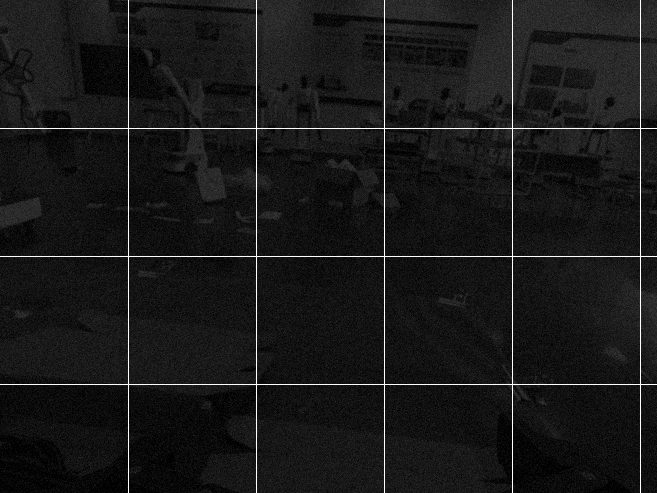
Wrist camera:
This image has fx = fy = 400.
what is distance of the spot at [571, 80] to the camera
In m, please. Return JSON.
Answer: {"answer_m": 5.89}
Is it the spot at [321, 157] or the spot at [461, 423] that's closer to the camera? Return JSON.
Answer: {"answer": "spot at [461, 423]"}
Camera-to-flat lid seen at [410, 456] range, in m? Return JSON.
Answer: {"answer_m": 0.42}
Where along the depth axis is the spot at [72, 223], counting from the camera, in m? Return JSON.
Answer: {"answer_m": 3.19}
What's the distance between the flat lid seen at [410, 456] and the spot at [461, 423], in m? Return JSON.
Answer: {"answer_m": 0.09}
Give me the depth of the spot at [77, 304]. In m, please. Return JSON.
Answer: {"answer_m": 0.66}
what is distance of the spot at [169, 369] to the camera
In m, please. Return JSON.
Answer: {"answer_m": 0.47}
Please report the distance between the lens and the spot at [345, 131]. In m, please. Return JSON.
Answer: {"answer_m": 6.58}
